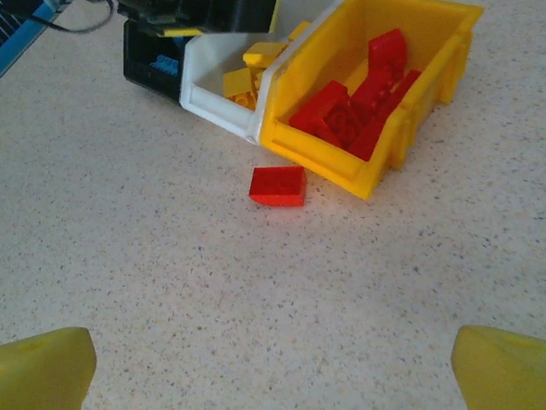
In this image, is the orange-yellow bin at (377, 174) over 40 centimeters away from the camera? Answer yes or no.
no
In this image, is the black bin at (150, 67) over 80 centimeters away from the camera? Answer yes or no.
no
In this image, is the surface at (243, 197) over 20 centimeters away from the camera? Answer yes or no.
yes
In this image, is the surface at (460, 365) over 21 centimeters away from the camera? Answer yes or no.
no
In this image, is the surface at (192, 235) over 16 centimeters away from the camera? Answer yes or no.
yes
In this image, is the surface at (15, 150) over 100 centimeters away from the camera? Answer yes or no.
no
